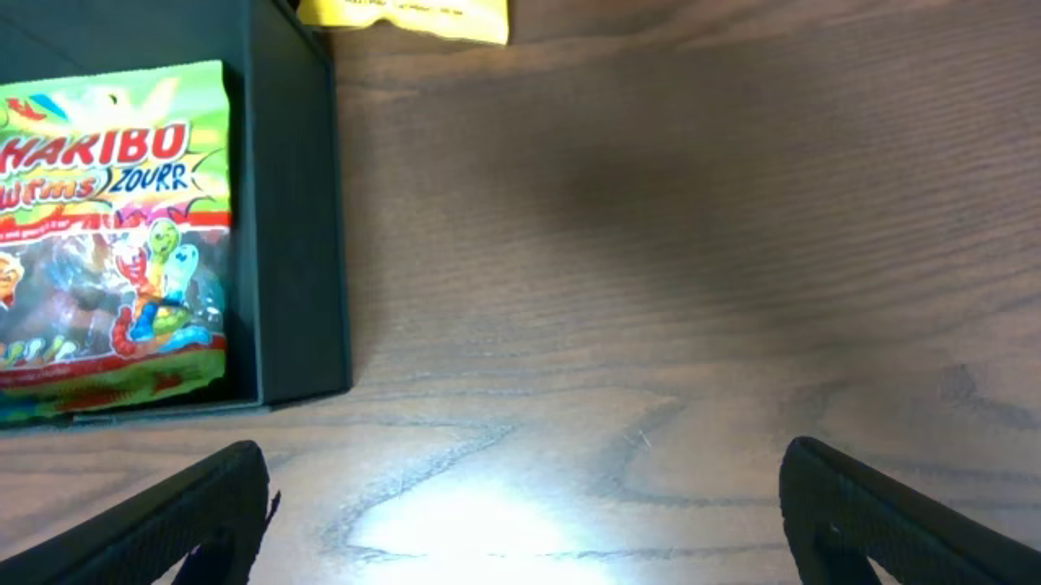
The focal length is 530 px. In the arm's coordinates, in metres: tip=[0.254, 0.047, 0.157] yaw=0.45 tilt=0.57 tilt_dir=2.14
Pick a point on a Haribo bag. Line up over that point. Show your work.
Haribo bag: pixel (114, 138)
Spot straight below the gripper: (543, 408)
Gap right in the image ≈ -0.223 m
Gap up in the image ≈ 0.138 m
Image right, in the arm's axes = (cos(yaw), sin(yaw)) = (cos(0.45), sin(0.45)) = (0.900, 0.435)
Image up, in the arm's axes = (-sin(yaw), cos(yaw)) = (-0.435, 0.900)
Move = gap right * image right + gap up * image up = -0.223 * (0.900, 0.435) + 0.138 * (-0.435, 0.900) = (-0.261, 0.027) m
Target = tip + move = (0.254, 0.047) + (-0.261, 0.027) = (-0.007, 0.074) m
Distance to move = sqrt((-0.261)^2 + 0.027^2) = 0.262 m
Already lined up (within 0.02 m)? 0.262 >= 0.02, so no
